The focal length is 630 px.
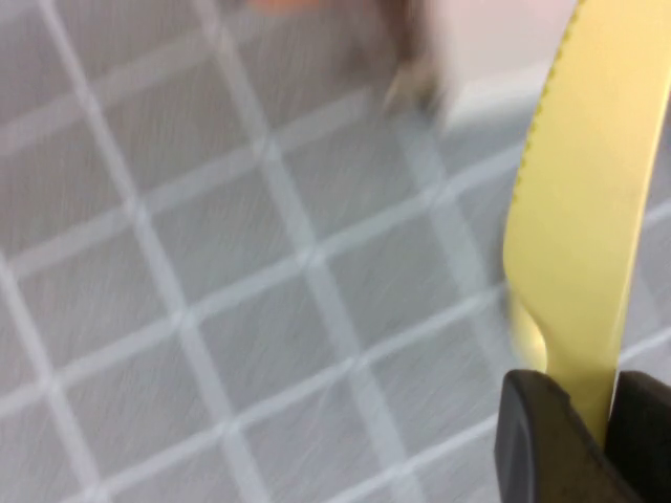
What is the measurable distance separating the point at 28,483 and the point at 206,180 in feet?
0.43

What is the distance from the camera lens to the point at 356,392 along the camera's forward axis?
24.5cm

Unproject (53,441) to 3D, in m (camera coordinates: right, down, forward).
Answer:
(-0.104, 0.068, 0.239)

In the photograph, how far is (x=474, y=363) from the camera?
0.25 metres

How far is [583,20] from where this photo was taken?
0.12m

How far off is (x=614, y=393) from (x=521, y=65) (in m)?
0.15

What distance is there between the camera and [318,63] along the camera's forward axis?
24.9 cm

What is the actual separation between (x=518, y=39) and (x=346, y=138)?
0.234 ft

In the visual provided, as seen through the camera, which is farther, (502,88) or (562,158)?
(502,88)

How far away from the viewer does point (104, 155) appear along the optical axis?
247 mm

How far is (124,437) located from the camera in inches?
9.46

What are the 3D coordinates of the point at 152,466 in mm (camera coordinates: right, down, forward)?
(-68, 78, 240)

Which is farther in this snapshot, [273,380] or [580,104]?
[273,380]

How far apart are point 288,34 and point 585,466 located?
21.1cm

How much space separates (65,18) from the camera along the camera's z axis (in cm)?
24.8

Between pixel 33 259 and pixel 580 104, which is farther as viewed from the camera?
pixel 33 259

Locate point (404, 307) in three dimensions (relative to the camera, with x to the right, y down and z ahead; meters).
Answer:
(0.028, 0.019, 0.247)

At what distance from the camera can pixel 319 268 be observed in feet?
0.81

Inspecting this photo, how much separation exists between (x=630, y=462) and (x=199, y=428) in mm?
173

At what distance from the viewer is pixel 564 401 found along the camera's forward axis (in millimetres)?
97

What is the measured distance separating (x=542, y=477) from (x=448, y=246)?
0.18 meters
